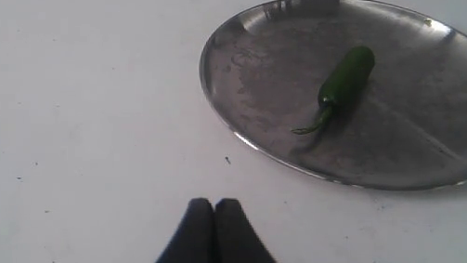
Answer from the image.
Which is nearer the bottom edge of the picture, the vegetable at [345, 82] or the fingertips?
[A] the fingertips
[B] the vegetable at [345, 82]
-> A
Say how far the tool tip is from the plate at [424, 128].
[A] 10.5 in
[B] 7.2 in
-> A
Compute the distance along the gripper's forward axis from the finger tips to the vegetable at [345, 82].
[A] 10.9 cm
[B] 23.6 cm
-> B
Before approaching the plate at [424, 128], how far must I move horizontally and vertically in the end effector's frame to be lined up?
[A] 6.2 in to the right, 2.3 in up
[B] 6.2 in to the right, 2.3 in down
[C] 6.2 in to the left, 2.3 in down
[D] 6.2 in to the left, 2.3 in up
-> B
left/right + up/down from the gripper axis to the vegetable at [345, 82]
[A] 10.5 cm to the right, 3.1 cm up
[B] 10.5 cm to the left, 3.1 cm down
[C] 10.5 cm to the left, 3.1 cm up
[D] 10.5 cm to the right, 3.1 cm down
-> D
